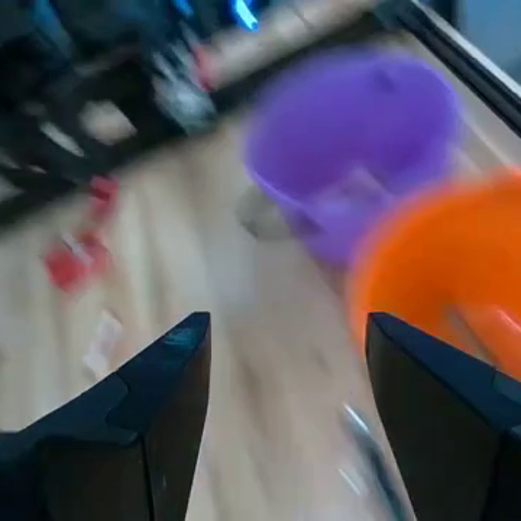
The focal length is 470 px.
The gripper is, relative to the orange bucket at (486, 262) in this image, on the left.
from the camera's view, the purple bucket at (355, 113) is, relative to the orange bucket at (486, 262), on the left.
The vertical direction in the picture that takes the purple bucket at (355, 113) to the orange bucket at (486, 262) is down.
